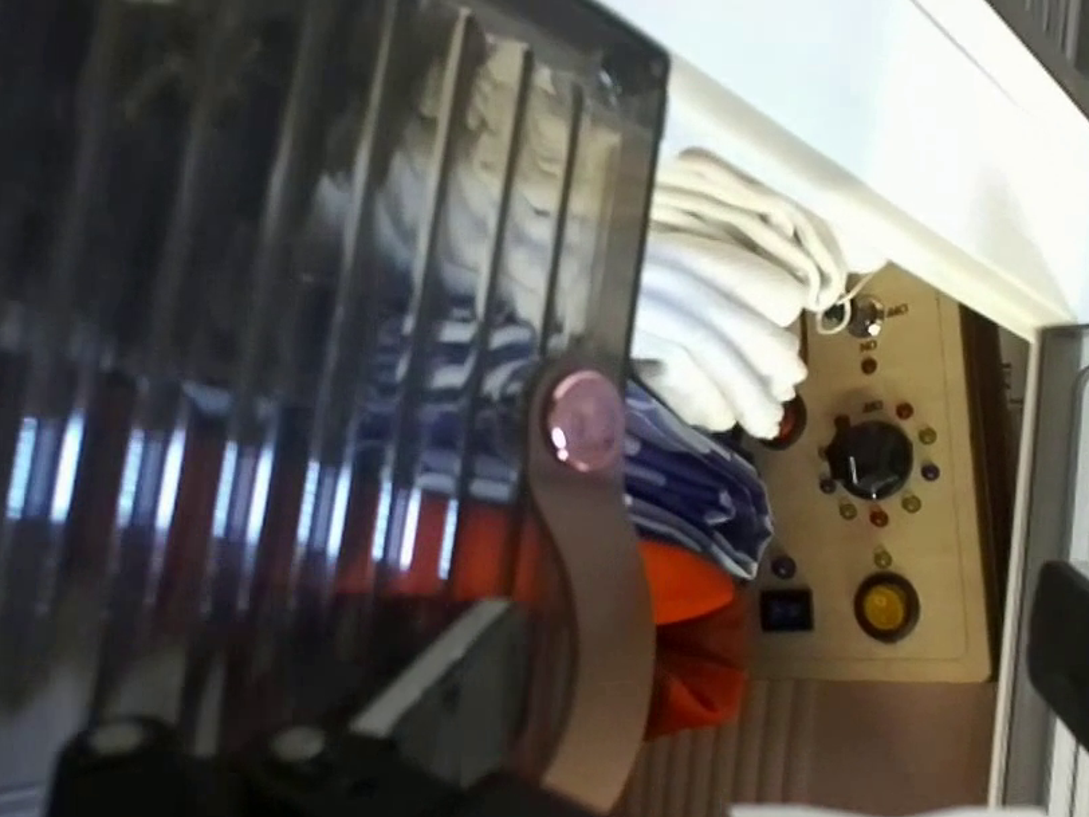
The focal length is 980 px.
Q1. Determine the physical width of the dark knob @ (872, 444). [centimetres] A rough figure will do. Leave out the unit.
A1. 3

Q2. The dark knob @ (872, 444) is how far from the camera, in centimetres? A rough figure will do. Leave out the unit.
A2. 34

